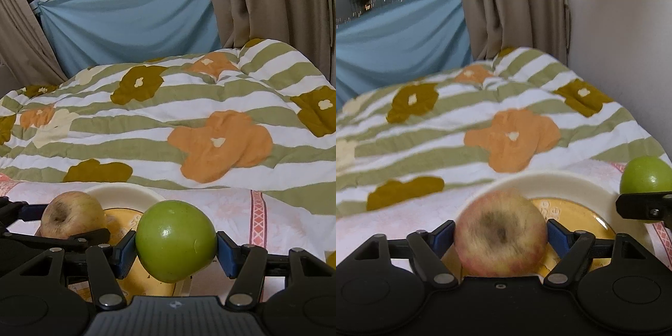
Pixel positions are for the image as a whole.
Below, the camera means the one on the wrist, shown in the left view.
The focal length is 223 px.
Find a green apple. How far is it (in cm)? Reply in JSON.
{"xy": [175, 239], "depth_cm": 11.5}
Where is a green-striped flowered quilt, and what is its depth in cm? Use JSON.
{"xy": [201, 124], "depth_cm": 62.9}
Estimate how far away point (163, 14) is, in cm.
102.7
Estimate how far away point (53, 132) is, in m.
0.825
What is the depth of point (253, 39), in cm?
81.6
